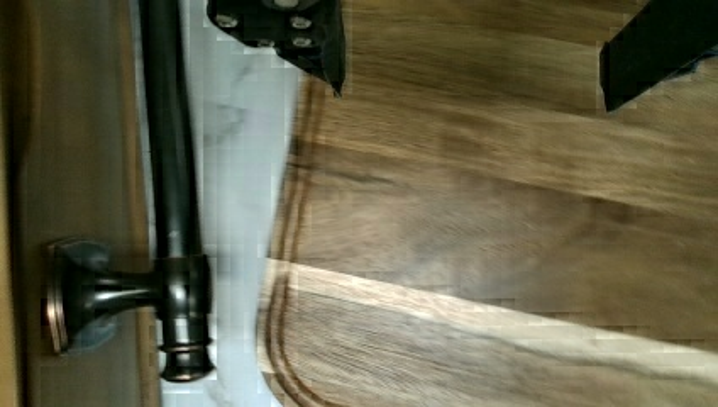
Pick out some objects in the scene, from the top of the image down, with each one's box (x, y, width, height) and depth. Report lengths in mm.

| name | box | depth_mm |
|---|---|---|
| wooden cutting board | [261, 0, 457, 405] | 303 |
| dark bronze handle | [46, 0, 167, 382] | 230 |

